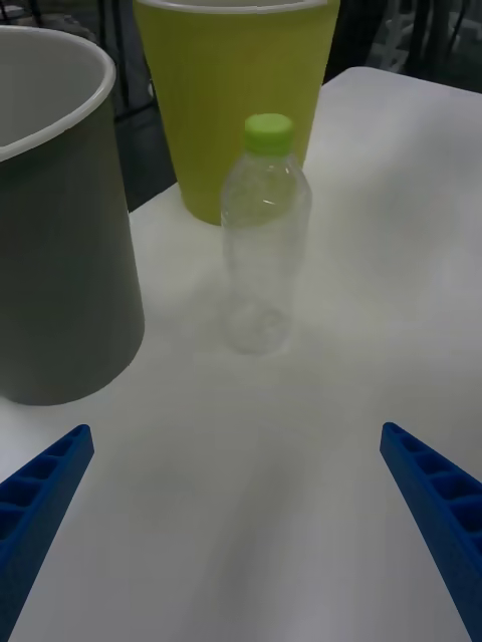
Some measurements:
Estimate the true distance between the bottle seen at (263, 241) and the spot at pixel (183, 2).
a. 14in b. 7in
a

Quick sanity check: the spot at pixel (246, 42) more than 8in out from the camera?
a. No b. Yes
b

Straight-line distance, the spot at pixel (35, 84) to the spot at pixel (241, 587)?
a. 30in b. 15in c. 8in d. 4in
b

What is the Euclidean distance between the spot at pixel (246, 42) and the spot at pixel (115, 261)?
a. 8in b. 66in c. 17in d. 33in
a

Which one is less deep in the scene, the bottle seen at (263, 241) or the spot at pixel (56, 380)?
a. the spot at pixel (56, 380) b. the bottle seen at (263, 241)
b

